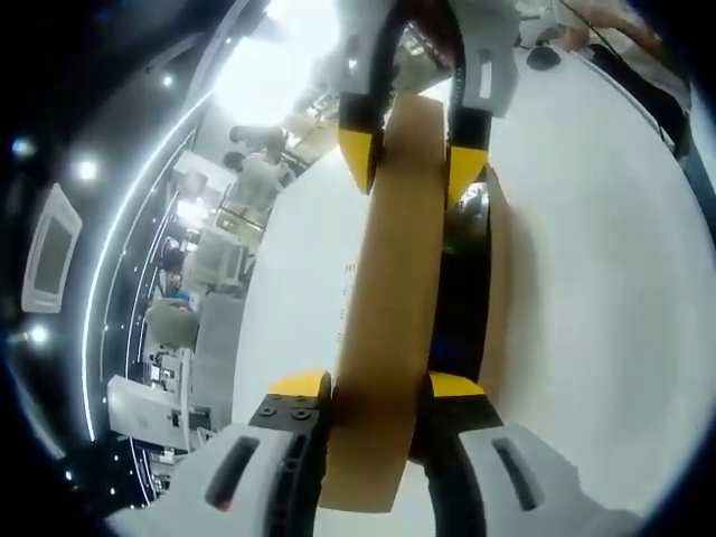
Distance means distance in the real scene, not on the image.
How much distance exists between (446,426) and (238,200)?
3.209 metres

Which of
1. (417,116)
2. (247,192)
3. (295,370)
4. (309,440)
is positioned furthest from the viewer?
(247,192)

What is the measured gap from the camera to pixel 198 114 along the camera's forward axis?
2855 mm

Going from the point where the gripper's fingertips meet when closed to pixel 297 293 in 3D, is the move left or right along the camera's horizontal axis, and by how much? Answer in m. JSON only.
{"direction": "left", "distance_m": 0.160}

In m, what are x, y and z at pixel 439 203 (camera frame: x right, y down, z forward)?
(0.040, -0.039, 0.127)

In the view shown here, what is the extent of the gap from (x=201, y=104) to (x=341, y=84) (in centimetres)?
506.0

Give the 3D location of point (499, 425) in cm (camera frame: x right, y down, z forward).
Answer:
(4.1, 4.8, 5.4)

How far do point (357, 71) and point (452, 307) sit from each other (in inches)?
7.82

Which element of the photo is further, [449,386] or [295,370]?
[295,370]

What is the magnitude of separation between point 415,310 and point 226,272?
2299mm

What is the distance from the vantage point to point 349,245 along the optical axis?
1.459ft

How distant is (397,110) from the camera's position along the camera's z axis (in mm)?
143

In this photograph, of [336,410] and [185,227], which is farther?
[185,227]

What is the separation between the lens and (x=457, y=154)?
0.365 feet

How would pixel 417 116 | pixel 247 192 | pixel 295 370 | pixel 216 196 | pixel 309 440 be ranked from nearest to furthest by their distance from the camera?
pixel 309 440 → pixel 417 116 → pixel 295 370 → pixel 247 192 → pixel 216 196

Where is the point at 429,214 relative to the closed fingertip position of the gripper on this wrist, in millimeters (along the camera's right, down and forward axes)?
(36, -82, 1)

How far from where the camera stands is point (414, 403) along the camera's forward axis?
9.8 centimetres

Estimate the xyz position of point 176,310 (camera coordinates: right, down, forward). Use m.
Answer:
(-1.758, 0.358, 1.601)

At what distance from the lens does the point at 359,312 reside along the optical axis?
10.9 cm

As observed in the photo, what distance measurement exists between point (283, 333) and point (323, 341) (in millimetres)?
157

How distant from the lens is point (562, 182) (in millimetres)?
199

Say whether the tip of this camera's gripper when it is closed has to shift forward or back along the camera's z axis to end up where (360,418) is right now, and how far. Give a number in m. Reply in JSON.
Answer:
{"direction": "back", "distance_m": 0.030}

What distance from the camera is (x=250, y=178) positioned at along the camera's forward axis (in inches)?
92.87

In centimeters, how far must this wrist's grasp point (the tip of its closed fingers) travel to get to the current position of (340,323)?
26.6

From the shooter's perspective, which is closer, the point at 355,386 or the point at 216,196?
the point at 355,386

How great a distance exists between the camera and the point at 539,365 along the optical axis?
0.567 feet

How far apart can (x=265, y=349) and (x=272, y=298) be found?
144 millimetres
